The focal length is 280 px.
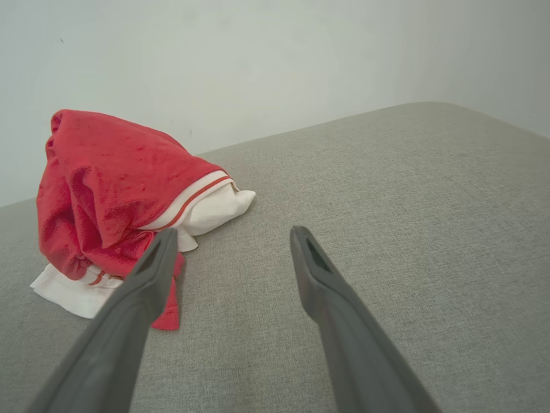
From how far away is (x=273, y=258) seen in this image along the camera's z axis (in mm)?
238

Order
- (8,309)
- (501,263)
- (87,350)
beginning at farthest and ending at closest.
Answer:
(8,309)
(501,263)
(87,350)

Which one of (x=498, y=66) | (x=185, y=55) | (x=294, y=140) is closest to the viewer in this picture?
(x=294, y=140)

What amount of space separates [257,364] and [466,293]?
0.482 feet

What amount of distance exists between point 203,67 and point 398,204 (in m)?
0.50

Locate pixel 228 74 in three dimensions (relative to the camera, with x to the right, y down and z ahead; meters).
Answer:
(-0.100, -0.279, 0.601)

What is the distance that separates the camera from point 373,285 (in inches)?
8.14

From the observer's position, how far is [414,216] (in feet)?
0.83

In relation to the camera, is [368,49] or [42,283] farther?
[368,49]

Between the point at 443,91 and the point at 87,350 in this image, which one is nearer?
the point at 87,350

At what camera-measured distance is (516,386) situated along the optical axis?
5.99 inches

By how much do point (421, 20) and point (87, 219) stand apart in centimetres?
70.0

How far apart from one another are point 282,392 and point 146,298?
130 mm

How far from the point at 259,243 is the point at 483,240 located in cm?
17.4

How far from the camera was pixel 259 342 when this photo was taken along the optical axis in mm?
186

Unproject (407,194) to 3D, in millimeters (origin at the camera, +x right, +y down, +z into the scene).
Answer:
(124, -11, 279)

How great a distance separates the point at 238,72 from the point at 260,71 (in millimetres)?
46

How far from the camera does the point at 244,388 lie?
0.545 feet

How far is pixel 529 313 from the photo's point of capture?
17.9 centimetres

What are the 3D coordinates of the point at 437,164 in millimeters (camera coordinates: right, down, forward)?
(170, -43, 315)

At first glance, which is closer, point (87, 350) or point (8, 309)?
point (87, 350)

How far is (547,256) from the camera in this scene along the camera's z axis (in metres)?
0.21

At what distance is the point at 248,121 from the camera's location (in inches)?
25.75
